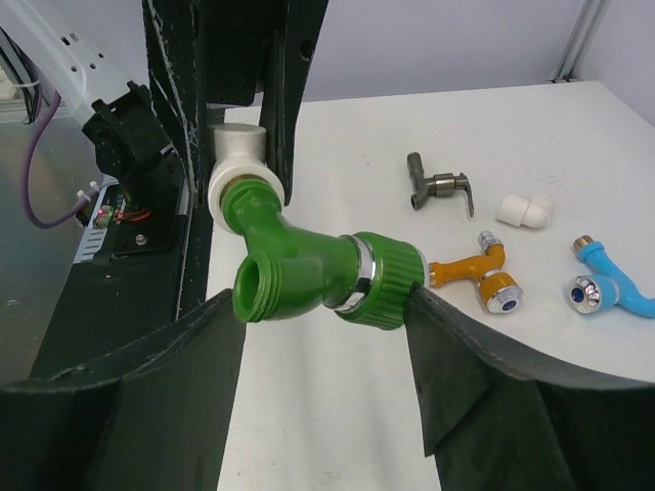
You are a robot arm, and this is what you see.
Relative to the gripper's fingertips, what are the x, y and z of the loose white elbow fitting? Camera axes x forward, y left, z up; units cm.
32.4, -23.6, 6.4
